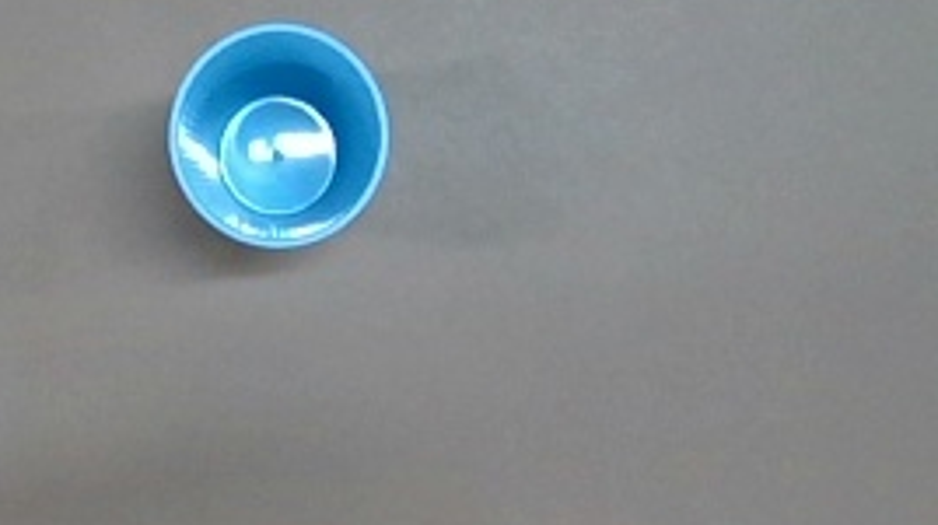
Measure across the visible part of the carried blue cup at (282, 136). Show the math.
Real size ~ 8.9 cm
Opposite edges: (169, 136), (386, 136)
Size in the image = 386 - 169 = 217 px
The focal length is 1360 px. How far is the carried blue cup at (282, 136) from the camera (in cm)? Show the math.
Distance = focal length * real size / size in the image = 1360 * 8.9 / 217 = 55.8 cm
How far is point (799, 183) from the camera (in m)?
0.613
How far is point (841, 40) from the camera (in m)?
0.602
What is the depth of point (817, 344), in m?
0.625
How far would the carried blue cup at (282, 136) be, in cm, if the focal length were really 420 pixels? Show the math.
Distance = focal length * real size / size in the image = 420 * 8.9 / 217 = 17.2 cm
